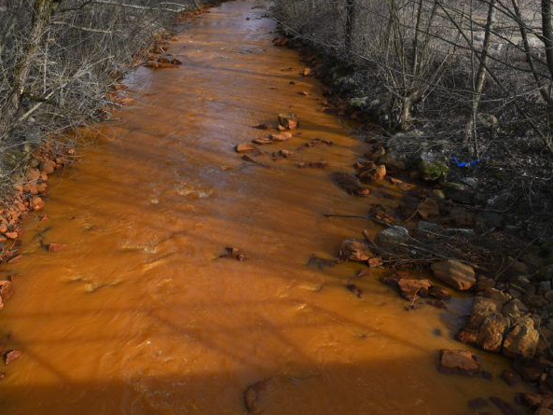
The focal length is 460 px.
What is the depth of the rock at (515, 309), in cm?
450.4
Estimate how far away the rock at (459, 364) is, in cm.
413.7
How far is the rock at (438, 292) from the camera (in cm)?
494.1
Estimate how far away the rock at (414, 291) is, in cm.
498.0
